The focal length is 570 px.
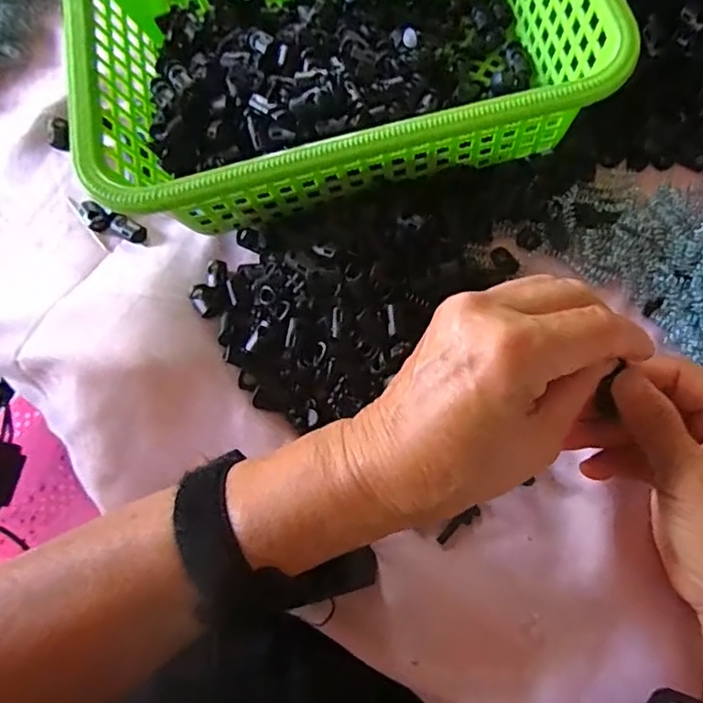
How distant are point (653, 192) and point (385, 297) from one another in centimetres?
18.8

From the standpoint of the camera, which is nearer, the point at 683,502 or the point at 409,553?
the point at 683,502

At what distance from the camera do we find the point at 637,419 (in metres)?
0.240

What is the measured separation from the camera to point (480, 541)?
29.2 cm

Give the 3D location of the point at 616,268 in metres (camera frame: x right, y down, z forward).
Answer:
(0.161, -0.050, 0.324)

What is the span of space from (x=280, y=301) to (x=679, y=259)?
0.770 ft

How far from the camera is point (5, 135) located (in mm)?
450

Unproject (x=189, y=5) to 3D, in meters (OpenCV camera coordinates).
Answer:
(-0.108, -0.239, 0.417)

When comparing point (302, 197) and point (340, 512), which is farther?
point (302, 197)

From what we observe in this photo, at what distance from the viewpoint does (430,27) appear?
39.4 centimetres

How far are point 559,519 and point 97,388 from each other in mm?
264

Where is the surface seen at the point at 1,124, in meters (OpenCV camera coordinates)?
(-0.248, -0.163, 0.455)

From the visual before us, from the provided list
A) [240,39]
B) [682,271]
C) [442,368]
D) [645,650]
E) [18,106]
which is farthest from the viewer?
[18,106]

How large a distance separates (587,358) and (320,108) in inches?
8.45

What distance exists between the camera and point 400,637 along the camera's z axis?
27.6 cm

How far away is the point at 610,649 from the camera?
9.99 inches

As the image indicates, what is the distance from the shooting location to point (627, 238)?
1.069 feet

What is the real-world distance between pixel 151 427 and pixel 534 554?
220 mm

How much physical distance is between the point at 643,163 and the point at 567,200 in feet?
0.224

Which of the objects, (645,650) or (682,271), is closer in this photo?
(645,650)

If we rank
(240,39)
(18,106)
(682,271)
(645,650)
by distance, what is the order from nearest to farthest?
1. (645,650)
2. (682,271)
3. (240,39)
4. (18,106)

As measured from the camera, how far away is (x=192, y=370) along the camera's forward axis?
1.110 feet

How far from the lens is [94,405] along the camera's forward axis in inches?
13.35
